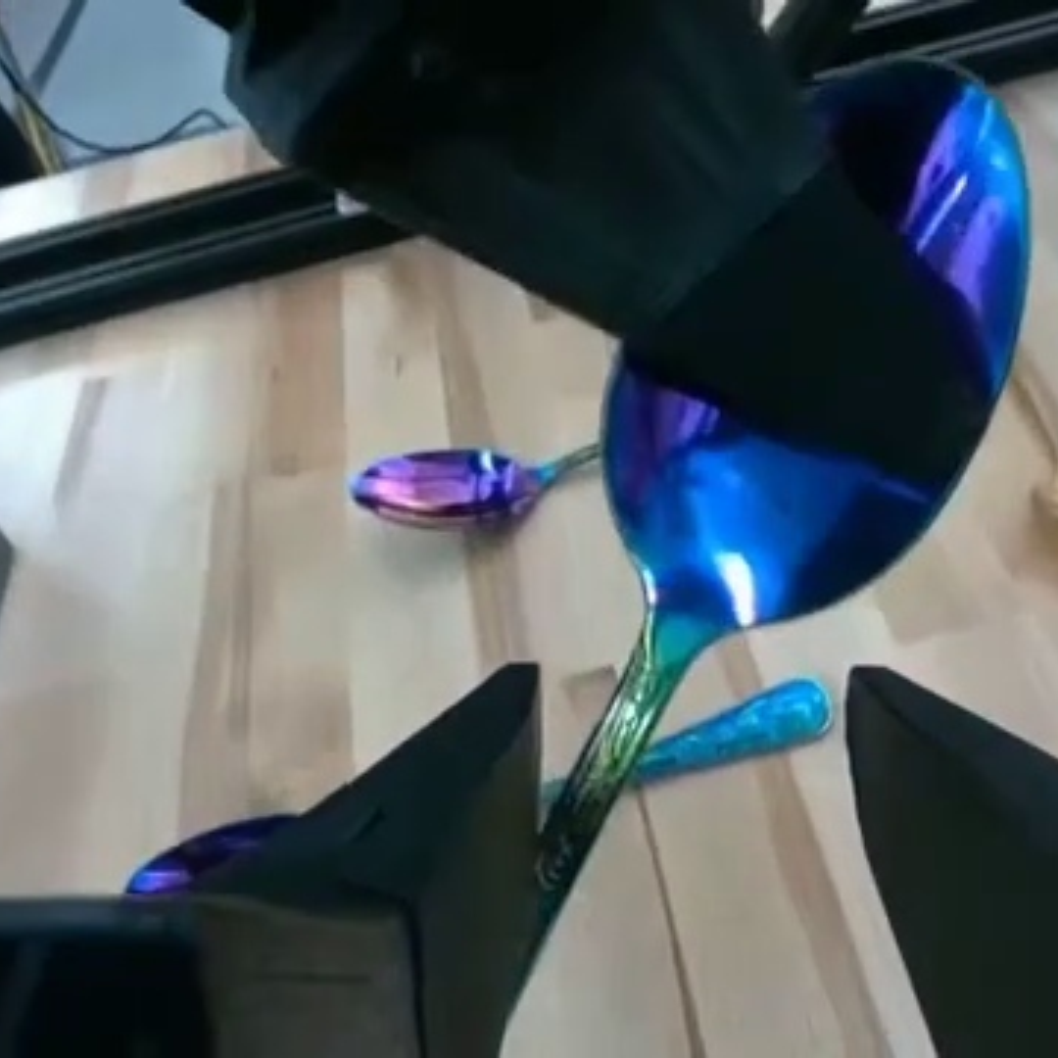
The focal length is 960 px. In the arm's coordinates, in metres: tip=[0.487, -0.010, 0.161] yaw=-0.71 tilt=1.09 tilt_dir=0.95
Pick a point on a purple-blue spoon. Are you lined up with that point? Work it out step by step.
Purple-blue spoon: at (768, 536)
Spot straight below the gripper: (698, 703)
Error right in the picture ≈ 0.009 m
Error up in the picture ≈ 0.012 m
Picture right, in the arm's axes = (cos(yaw), sin(yaw)) = (cos(-0.71), sin(-0.71)) = (0.758, -0.652)
Picture up, in the arm's axes = (-sin(yaw), cos(yaw)) = (0.652, 0.758)
Move = error right × picture right + error up × picture up = 0.009 × (0.758, -0.652) + 0.012 × (0.652, 0.758) = (0.015, 0.003) m
Target = tip + move = (0.487, -0.010) + (0.015, 0.003) = (0.502, -0.007) m
Distance to move = √(0.015² + 0.003²) = 0.015 m
Lined up (within 0.02 m)? 0.015 < 0.02, so yes
